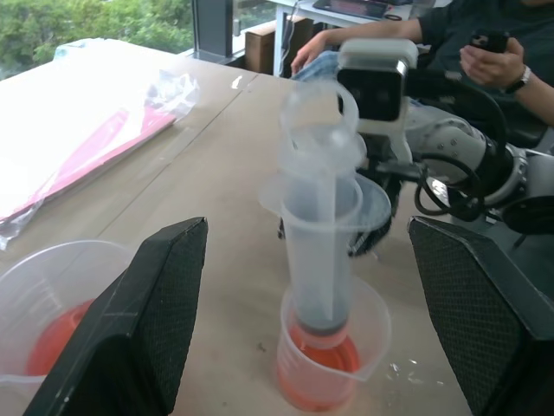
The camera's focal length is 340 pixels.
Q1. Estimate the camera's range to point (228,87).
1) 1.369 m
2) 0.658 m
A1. 2

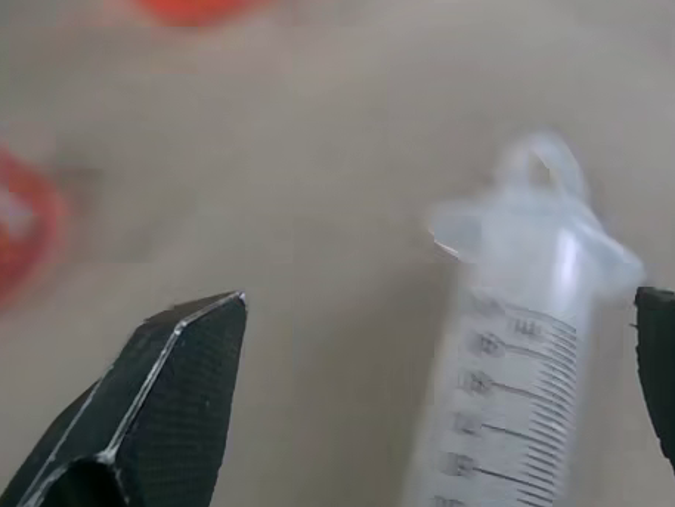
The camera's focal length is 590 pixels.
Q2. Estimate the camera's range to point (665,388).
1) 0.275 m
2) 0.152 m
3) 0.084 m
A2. 3

